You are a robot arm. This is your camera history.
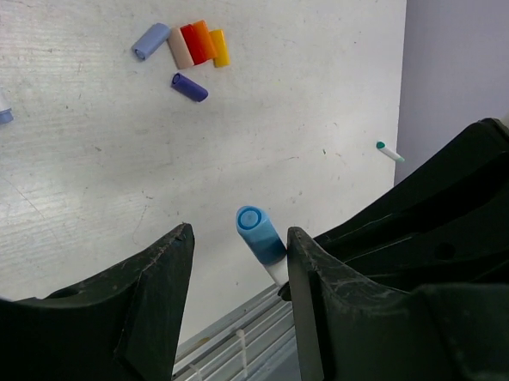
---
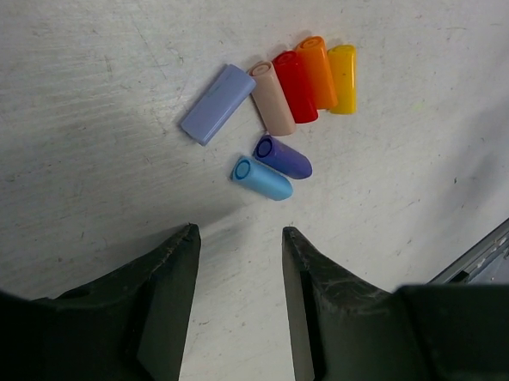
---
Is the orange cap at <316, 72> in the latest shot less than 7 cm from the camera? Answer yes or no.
No
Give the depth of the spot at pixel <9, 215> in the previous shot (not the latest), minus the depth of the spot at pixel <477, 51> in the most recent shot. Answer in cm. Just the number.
-3.4
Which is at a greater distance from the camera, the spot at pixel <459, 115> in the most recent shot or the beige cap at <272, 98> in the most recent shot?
spot at pixel <459, 115> in the most recent shot
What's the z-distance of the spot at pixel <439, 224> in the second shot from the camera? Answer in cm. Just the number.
34.8
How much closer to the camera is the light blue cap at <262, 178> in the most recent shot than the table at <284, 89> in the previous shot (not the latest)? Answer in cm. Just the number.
23.5
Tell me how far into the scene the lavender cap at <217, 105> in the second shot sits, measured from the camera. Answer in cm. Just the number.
12.2
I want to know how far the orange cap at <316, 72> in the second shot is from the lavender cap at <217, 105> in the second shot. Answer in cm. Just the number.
4.8
